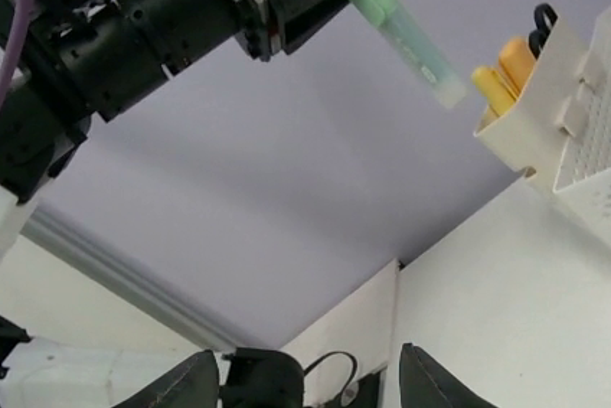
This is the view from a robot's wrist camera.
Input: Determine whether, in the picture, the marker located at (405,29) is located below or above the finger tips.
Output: above
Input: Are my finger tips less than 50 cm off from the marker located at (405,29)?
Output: yep
